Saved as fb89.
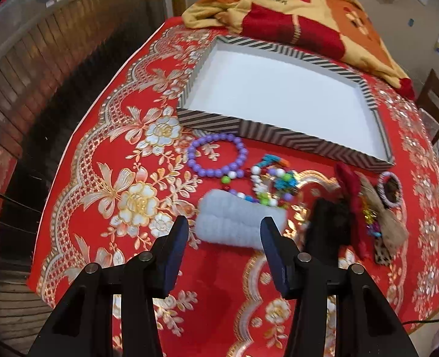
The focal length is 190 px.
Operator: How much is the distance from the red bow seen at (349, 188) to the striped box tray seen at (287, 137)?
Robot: roughly 9.4 centimetres
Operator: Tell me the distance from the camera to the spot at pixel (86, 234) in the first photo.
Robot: roughly 18.3 centimetres
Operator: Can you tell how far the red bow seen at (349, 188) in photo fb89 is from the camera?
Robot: roughly 16.2 centimetres
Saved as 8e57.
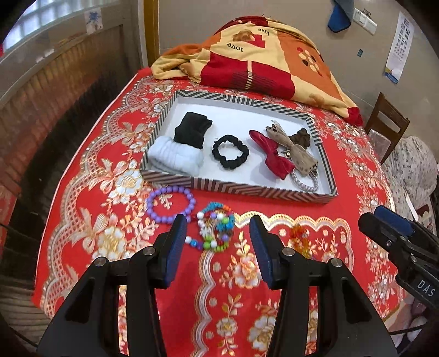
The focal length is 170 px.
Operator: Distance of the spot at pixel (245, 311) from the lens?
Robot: roughly 17.3 centimetres
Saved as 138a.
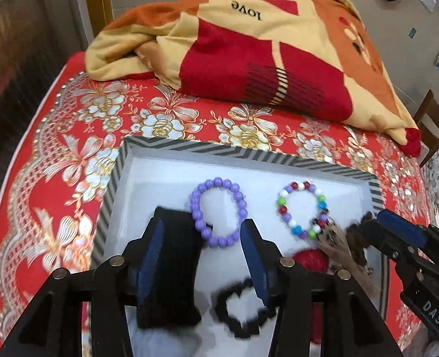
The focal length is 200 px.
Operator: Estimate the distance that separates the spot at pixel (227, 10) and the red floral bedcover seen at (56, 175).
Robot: roughly 33.6 centimetres
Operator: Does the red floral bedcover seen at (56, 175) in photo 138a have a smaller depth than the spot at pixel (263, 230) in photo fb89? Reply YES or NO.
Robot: NO
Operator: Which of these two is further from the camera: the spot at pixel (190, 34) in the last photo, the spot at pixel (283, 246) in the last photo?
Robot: the spot at pixel (190, 34) in the last photo
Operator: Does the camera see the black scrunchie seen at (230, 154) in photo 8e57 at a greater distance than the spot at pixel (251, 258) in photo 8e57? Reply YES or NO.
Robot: YES
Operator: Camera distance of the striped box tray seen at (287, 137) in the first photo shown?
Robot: roughly 20.9 centimetres
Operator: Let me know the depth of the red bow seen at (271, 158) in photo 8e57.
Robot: roughly 26.4 centimetres
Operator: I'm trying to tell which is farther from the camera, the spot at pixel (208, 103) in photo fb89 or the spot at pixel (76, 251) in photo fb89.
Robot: the spot at pixel (208, 103) in photo fb89
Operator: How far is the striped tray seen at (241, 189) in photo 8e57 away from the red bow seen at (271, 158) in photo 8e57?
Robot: roughly 7.6 centimetres
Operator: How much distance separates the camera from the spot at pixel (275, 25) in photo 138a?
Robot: roughly 25.3 centimetres
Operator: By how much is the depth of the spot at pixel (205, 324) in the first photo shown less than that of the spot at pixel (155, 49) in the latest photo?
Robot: 7.6 centimetres
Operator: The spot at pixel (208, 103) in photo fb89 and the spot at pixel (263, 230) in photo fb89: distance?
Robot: roughly 20.5 centimetres
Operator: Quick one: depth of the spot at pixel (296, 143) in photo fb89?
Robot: roughly 21.7 centimetres
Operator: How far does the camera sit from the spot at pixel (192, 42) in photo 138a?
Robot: roughly 23.4 centimetres
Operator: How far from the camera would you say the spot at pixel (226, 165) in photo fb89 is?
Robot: roughly 20.7 centimetres
